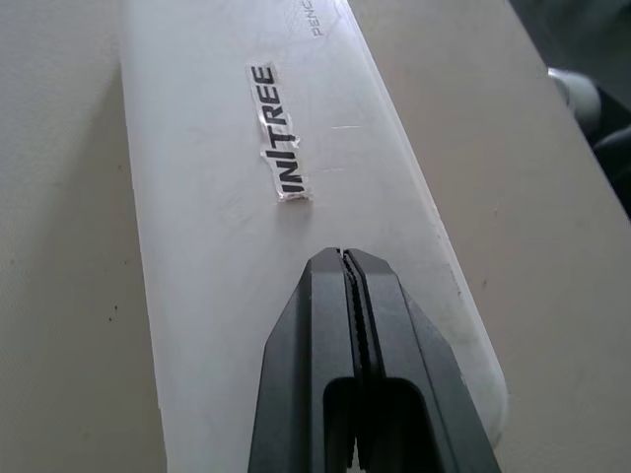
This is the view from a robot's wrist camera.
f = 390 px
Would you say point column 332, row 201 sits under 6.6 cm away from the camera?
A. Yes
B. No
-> B
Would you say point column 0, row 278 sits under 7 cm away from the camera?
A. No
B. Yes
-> A
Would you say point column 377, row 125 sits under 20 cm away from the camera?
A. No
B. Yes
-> B
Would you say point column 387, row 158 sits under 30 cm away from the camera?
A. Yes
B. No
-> A
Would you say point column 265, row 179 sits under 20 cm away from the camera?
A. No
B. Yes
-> B
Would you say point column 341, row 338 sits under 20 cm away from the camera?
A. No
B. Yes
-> B
